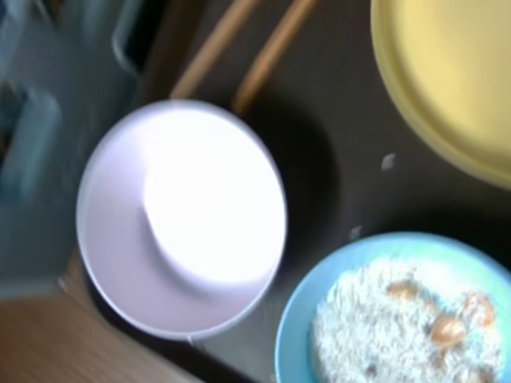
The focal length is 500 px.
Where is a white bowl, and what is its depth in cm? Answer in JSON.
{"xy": [182, 207], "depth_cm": 30.5}
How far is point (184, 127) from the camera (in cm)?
26.7
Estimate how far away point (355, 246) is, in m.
0.237
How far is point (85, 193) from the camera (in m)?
0.273
